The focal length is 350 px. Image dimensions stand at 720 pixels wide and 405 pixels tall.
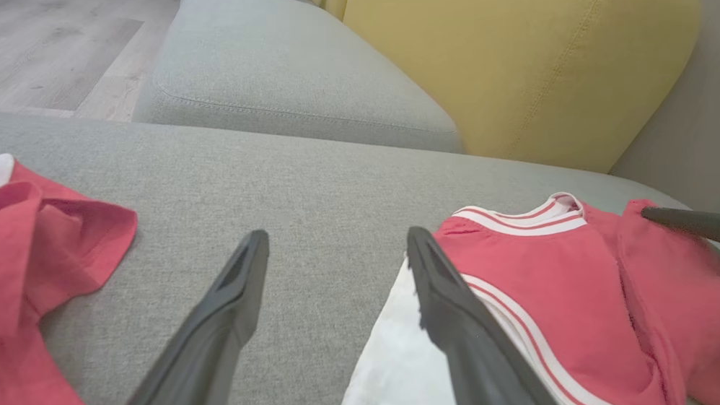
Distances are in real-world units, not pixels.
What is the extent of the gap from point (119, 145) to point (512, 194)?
14.53 inches

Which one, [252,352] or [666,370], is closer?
[252,352]

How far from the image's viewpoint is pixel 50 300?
139 millimetres

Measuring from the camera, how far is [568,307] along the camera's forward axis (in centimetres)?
21.6

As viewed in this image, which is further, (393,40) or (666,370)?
(393,40)

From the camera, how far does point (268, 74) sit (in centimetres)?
55.7

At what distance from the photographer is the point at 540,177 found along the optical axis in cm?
45.9

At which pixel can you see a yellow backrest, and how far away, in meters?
(524, 28), 0.617 meters

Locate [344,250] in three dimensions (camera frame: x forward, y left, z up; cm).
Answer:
(23.0, 1.0, -3.1)

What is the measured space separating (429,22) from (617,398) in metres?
0.885

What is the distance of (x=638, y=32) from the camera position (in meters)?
0.561

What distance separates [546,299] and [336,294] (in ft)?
0.427

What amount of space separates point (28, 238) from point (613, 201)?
0.548 meters

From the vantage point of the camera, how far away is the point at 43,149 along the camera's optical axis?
0.806 feet

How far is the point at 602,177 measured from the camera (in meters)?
0.578

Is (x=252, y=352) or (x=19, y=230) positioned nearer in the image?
(x=19, y=230)

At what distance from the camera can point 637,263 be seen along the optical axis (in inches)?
10.16

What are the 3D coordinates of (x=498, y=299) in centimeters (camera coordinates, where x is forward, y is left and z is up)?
(21.1, -8.1, -5.7)
